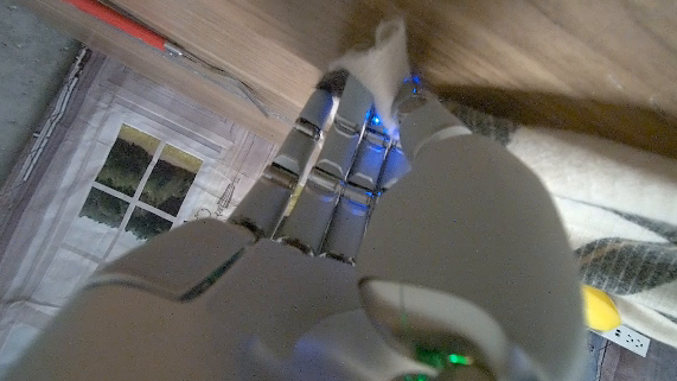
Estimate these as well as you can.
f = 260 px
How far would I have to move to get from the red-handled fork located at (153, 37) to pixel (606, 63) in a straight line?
0.32 m.
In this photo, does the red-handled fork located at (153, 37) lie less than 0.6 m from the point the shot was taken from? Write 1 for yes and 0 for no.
1
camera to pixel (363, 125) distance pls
0.13 m.
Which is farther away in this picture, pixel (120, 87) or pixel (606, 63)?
Pixel (120, 87).
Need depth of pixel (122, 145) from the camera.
0.58 m.
